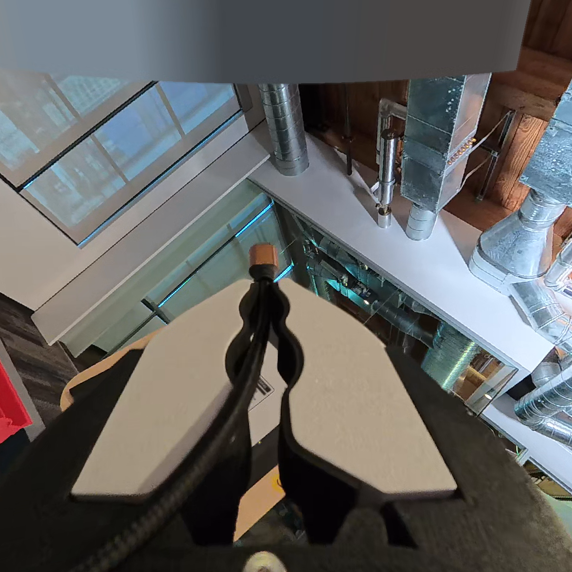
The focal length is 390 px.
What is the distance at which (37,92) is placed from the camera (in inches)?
104.37

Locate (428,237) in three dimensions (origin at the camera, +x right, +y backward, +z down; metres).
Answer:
(1.147, -3.269, -0.388)

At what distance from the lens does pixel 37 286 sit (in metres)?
3.37

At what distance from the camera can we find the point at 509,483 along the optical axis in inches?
2.59

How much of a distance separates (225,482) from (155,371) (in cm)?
3.0

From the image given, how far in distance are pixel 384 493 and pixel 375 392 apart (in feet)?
0.08

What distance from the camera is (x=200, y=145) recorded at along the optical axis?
3.77m

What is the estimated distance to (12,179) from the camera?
282.5cm

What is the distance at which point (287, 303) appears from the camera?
0.371 feet

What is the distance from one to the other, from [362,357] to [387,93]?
3.75 meters

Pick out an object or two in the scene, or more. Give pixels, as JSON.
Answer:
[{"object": "black braided cable", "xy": [242, 384]}]

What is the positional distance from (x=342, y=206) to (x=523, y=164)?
4.492 ft

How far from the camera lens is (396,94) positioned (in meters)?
3.33

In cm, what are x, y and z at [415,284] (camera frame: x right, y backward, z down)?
(99.8, -310.0, -0.4)

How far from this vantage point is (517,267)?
2642 millimetres
